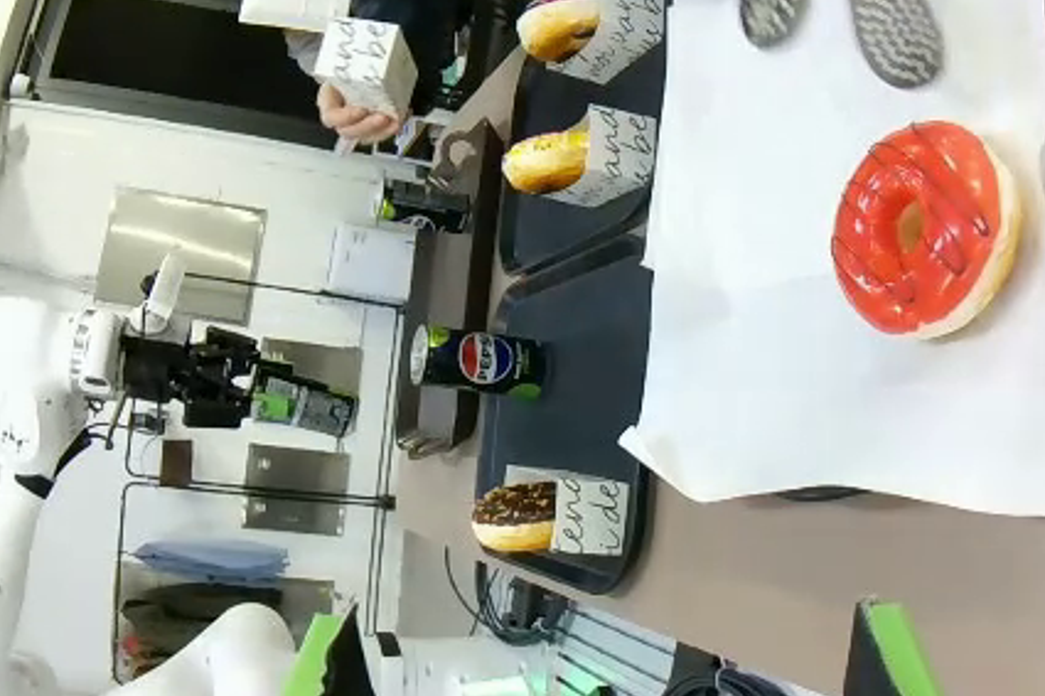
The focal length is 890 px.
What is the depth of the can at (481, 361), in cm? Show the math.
True size ≈ 11.9 cm
Endpoints: (410, 353), (545, 369)
Size in pixels = √((545 - 410)² + (369 - 353)²) = 136 px
Depth = focal length · true size / size in pixels = 890 · 11.9 / 136 = 77.9 cm
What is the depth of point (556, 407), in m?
0.751
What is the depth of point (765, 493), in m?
0.478
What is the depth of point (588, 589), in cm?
63.7
